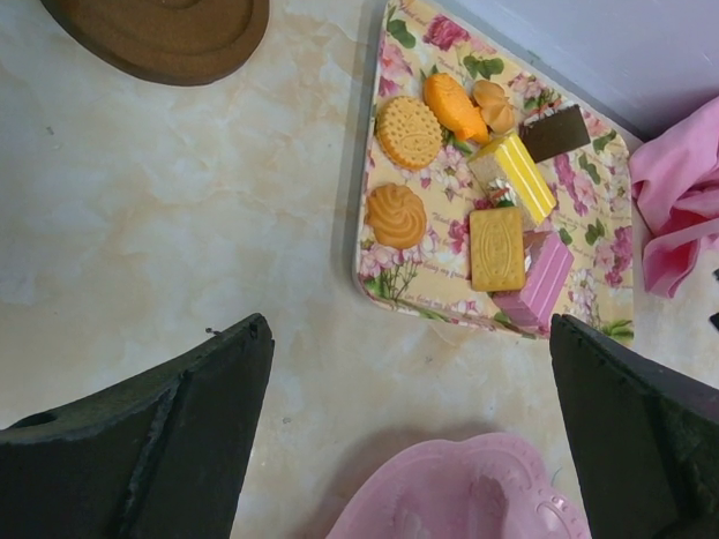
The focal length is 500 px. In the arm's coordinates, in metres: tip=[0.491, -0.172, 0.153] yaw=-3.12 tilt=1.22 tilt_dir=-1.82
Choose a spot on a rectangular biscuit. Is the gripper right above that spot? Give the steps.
Rectangular biscuit: at (494, 224)
Where the gripper would land: (253, 353)
Gap right in the picture ~ 0.152 m
Gap up in the picture ~ 0.094 m
Picture right, in the arm's axes = (cos(yaw), sin(yaw)) = (cos(-3.12), sin(-3.12)) = (-1.000, -0.022)
Picture up, in the arm's axes = (-sin(yaw), cos(yaw)) = (0.022, -1.000)
Move = gap right * picture right + gap up * picture up = 0.152 * (-1.000, -0.022) + 0.094 * (0.022, -1.000) = (-0.150, -0.097) m
New position = tip + move = (0.491, -0.172) + (-0.150, -0.097) = (0.341, -0.269) m
Length of the move = sqrt((-0.150)**2 + (-0.097)**2) = 0.179 m
Lined up (within 0.02 m)? 0.179 >= 0.02, so no
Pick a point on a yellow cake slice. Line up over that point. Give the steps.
Yellow cake slice: at (501, 164)
Where the gripper would land: (253, 353)
Gap right in the picture ~ 0.150 m
Gap up in the picture ~ 0.134 m
Picture right, in the arm's axes = (cos(yaw), sin(yaw)) = (cos(-3.12), sin(-3.12)) = (-1.000, -0.022)
Picture up, in the arm's axes = (-sin(yaw), cos(yaw)) = (0.022, -1.000)
Move = gap right * picture right + gap up * picture up = 0.150 * (-1.000, -0.022) + 0.134 * (0.022, -1.000) = (-0.147, -0.137) m
New position = tip + move = (0.491, -0.172) + (-0.147, -0.137) = (0.344, -0.309) m
Length of the move = sqrt((-0.147)**2 + (-0.137)**2) = 0.201 m
Lined up already (within 0.02 m)? 0.201 >= 0.02, so no
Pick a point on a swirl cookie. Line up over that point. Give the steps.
Swirl cookie: at (396, 210)
Where the gripper would land: (253, 353)
Gap right in the picture ~ 0.074 m
Gap up in the picture ~ 0.087 m
Picture right, in the arm's axes = (cos(yaw), sin(yaw)) = (cos(-3.12), sin(-3.12)) = (-1.000, -0.022)
Picture up, in the arm's axes = (-sin(yaw), cos(yaw)) = (0.022, -1.000)
Move = gap right * picture right + gap up * picture up = 0.074 * (-1.000, -0.022) + 0.087 * (0.022, -1.000) = (-0.072, -0.089) m
New position = tip + move = (0.491, -0.172) + (-0.072, -0.089) = (0.419, -0.261) m
Length of the move = sqrt((-0.072)**2 + (-0.089)**2) = 0.114 m
Lined up already (within 0.02 m)? 0.114 >= 0.02, so no
